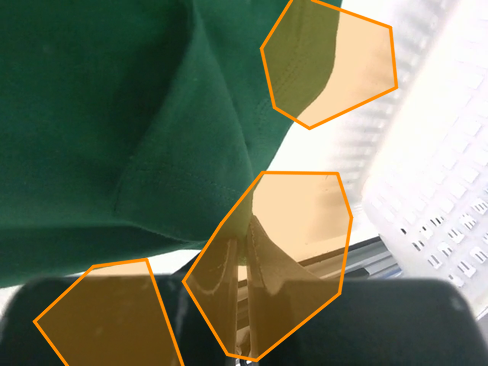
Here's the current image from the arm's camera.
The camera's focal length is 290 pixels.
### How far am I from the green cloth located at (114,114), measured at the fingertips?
77 mm.

